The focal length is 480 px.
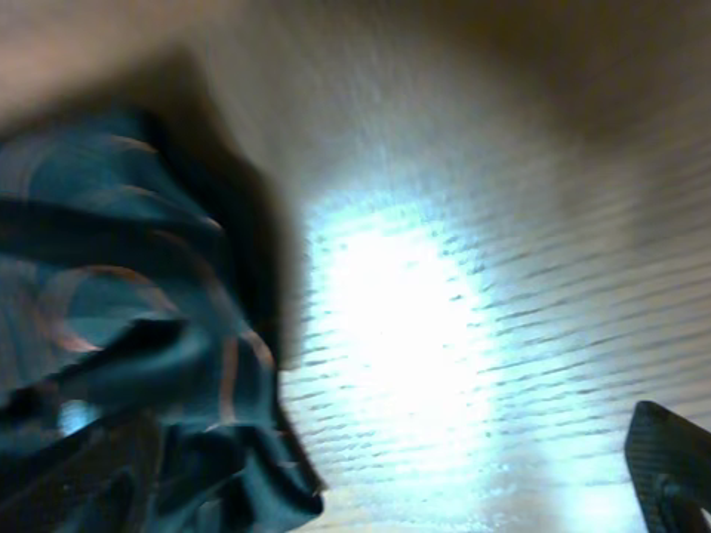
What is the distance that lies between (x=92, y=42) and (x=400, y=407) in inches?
4.95

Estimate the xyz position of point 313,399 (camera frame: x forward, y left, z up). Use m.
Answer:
(0.153, 0.013, -0.042)

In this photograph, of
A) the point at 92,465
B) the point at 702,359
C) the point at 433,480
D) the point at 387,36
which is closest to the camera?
the point at 92,465

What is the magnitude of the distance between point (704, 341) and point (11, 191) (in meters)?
0.186

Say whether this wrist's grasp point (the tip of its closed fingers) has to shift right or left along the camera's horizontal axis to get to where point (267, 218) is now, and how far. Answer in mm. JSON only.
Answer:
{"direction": "left", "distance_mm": 30}

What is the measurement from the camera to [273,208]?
0.410ft

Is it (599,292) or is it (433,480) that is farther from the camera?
(433,480)

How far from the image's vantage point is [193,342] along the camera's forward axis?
139mm

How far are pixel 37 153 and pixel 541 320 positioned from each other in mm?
136

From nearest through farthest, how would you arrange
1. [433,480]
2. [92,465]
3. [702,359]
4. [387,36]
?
[92,465], [387,36], [702,359], [433,480]

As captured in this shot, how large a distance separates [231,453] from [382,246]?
92 mm

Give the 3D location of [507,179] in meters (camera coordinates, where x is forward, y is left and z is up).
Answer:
(0.110, -0.036, 0.020)

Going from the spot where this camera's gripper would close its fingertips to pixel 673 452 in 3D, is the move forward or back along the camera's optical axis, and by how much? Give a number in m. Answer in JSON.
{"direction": "back", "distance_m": 0.018}

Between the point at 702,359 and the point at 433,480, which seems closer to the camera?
the point at 702,359

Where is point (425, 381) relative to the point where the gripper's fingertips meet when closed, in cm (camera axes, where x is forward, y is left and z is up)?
(4.7, -1.4, 0.0)

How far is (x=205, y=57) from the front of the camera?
0.111m

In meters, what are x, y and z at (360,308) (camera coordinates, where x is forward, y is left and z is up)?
(0.134, -0.002, -0.012)

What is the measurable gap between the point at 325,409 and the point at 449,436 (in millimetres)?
40

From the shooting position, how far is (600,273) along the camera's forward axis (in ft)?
0.381

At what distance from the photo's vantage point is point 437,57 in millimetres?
101

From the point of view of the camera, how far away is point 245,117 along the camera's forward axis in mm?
115

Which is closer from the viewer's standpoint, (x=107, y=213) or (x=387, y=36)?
(x=387, y=36)

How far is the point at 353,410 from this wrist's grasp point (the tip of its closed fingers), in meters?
0.060

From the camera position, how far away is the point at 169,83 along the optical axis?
115 mm

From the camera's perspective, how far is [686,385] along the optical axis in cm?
12.6

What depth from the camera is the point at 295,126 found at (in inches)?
4.49

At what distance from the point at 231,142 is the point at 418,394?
3.48 inches
